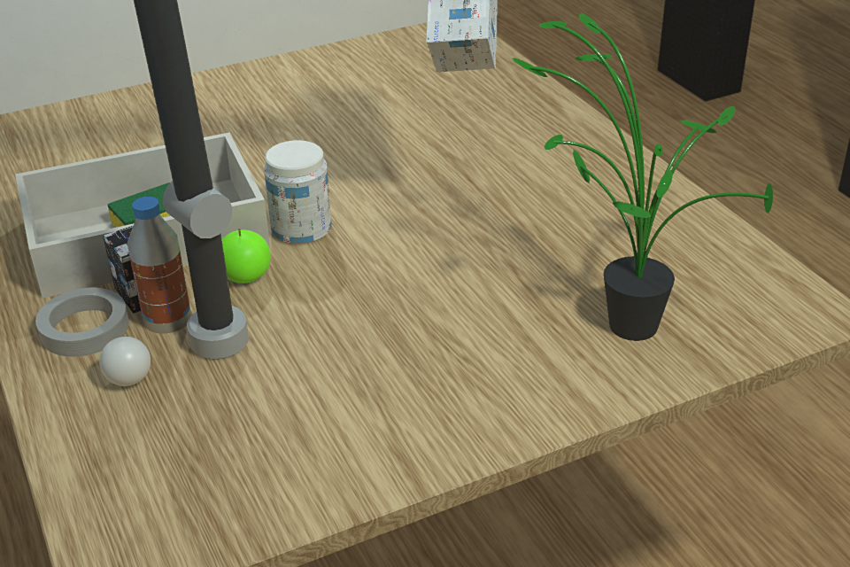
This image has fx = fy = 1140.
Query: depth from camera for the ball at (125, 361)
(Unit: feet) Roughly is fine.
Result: 4 feet, roughly.
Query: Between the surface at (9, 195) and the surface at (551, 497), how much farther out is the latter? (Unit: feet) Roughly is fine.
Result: Estimated 2 feet.
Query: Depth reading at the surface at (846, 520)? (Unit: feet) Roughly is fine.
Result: Approximately 7 feet.
